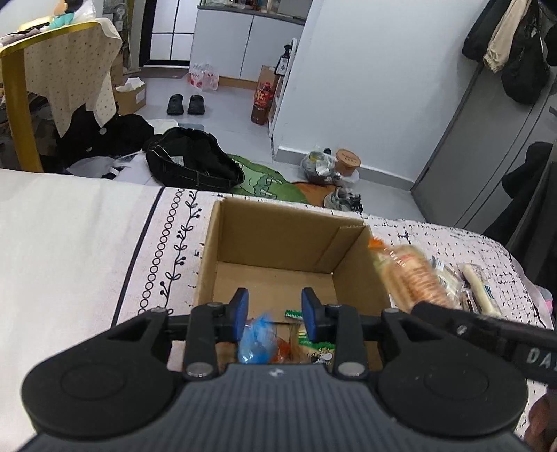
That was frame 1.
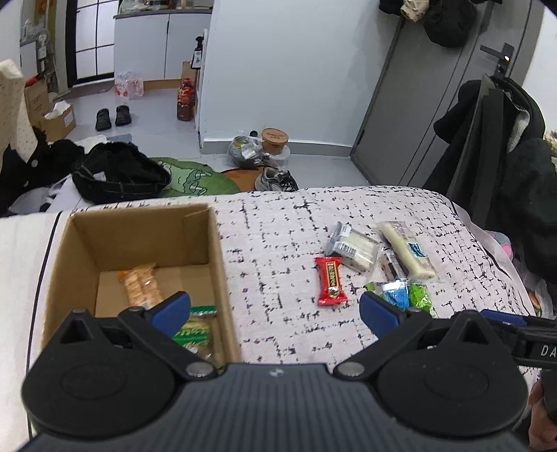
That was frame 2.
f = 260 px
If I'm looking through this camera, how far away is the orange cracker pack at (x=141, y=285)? 0.235 metres
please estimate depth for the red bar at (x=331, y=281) 0.311 metres
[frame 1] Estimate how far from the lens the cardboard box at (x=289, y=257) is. 0.297 metres
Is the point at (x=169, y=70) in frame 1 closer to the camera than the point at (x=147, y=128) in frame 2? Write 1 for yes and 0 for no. 0
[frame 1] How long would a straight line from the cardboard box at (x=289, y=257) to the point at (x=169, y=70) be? 2.879 metres
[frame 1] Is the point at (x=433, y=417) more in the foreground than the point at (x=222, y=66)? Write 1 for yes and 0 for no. 1
